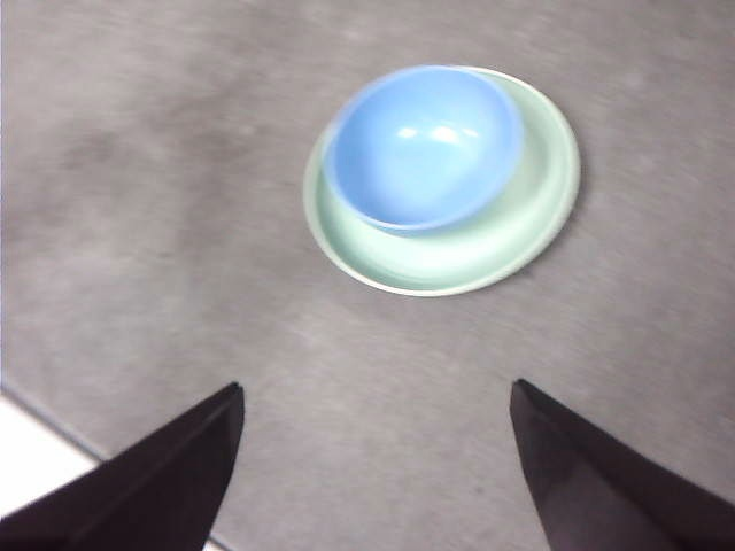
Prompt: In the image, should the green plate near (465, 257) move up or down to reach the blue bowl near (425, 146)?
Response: Up

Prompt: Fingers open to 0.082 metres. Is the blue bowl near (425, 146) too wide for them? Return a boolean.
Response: True

